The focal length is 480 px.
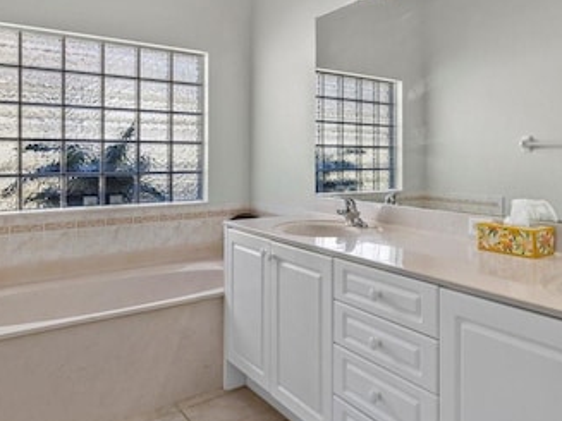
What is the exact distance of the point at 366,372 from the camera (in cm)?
168

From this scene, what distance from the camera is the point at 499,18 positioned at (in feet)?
5.67

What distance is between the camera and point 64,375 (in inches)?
97.4

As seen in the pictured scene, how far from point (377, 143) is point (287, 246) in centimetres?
77

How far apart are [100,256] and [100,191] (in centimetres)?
41

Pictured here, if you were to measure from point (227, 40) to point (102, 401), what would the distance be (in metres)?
2.31

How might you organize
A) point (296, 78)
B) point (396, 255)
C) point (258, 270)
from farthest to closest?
point (296, 78) → point (258, 270) → point (396, 255)

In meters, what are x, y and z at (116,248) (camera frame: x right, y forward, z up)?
(-0.97, 3.28, -0.21)

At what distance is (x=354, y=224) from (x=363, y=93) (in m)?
0.70

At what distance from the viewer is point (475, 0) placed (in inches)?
71.7

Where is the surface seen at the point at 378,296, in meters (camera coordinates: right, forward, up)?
(0.33, 1.58, -0.28)

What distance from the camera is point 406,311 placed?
1471 mm

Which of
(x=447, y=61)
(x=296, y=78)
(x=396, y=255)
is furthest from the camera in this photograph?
(x=296, y=78)

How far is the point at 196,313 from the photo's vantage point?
2.73 meters

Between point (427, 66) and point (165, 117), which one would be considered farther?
point (165, 117)

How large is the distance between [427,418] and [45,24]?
2.84 metres

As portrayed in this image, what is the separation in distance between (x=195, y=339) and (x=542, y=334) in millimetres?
1999

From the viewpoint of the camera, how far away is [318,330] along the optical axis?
6.28 feet

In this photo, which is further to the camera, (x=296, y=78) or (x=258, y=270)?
(x=296, y=78)

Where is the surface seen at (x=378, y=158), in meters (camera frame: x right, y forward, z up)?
(0.53, 2.45, 0.27)

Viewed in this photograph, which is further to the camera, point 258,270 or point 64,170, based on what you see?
point 64,170

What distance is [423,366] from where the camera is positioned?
143 cm

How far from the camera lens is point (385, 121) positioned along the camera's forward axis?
2363mm
